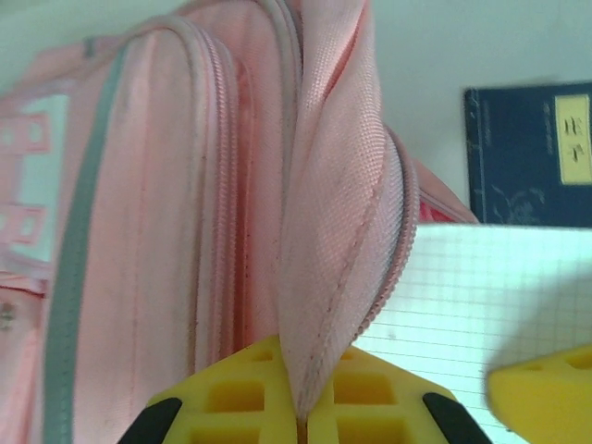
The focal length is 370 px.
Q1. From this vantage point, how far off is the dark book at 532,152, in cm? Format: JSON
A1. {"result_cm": 37.5}

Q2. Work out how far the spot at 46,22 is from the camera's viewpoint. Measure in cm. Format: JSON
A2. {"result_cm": 37.8}

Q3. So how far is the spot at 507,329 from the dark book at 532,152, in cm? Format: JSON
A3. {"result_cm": 33.3}

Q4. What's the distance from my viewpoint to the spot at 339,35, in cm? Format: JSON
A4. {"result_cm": 9.4}

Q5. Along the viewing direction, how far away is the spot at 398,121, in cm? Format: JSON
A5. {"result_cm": 39.0}

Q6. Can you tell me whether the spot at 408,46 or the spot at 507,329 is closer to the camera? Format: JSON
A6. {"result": "spot at 507,329"}

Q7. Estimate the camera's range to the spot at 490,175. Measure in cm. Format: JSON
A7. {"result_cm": 37.7}

